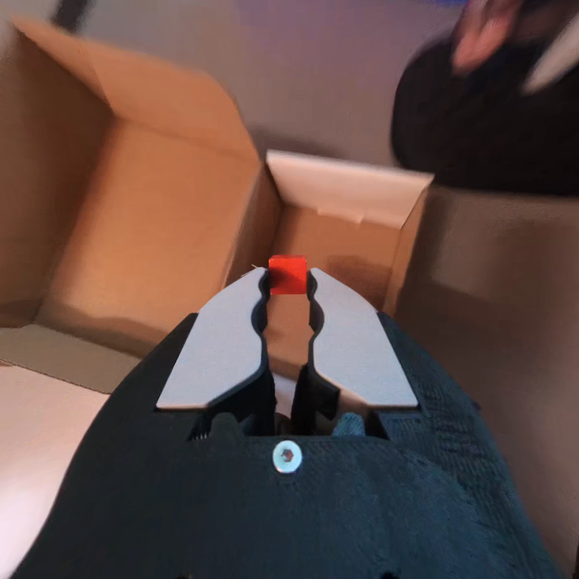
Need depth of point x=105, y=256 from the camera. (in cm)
around 15.3 centimetres
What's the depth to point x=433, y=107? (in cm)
around 18.8 centimetres
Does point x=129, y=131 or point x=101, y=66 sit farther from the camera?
point x=129, y=131
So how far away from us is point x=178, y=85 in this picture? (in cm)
around 12.3 centimetres
